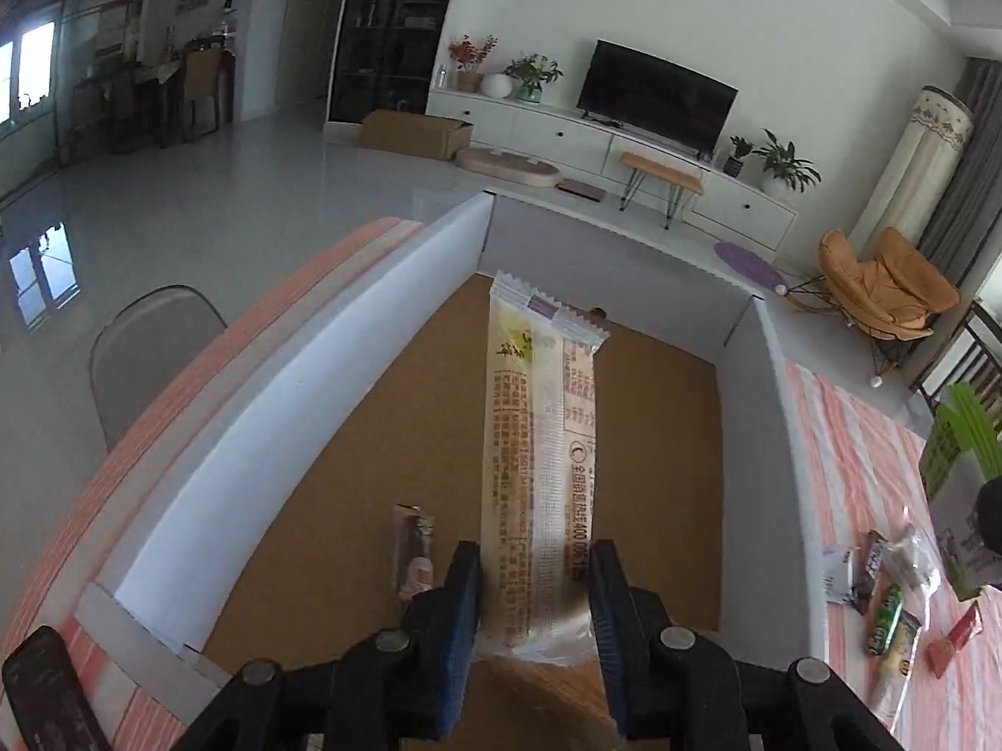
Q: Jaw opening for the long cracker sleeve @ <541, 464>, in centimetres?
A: 3.0 centimetres
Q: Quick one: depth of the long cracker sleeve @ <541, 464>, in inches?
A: 4.4 inches
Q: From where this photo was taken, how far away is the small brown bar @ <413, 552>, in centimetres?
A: 24.9 centimetres
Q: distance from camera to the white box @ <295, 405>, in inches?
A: 8.9 inches
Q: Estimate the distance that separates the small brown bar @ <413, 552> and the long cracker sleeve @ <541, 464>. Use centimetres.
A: 16.6 centimetres
